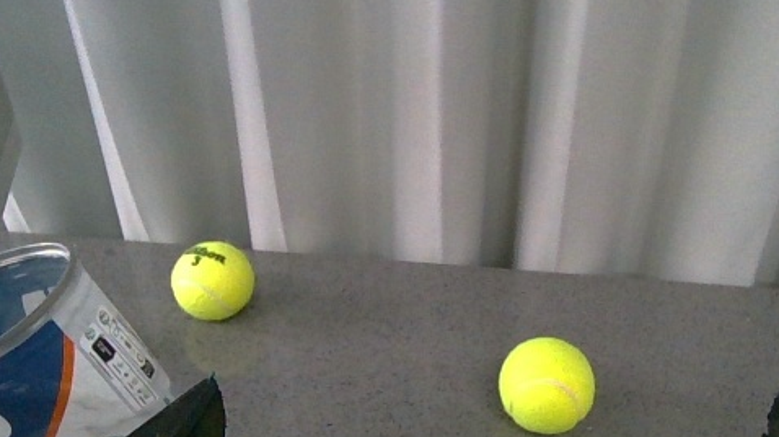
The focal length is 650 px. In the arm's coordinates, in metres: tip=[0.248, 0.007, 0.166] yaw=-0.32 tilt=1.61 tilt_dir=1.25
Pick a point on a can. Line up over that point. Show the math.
Can: pixel (31, 379)
Where the gripper would land: below the picture
Gap right in the picture: about -0.138 m
Gap up in the picture: about 0.087 m
Picture right, in the arm's axes = (cos(yaw), sin(yaw)) = (cos(-0.32), sin(-0.32)) = (0.949, -0.315)
Picture up, in the arm's axes = (-sin(yaw), cos(yaw)) = (0.315, 0.949)
Move = gap right * picture right + gap up * picture up = -0.138 * (0.949, -0.315) + 0.087 * (0.315, 0.949) = (-0.104, 0.126) m
New position = tip + move = (0.248, 0.007) + (-0.104, 0.126) = (0.144, 0.133) m
Length of the move = sqrt((-0.104)^2 + 0.126^2) = 0.163 m
Already lined up (within 0.02 m)? 0.163 >= 0.02, so no
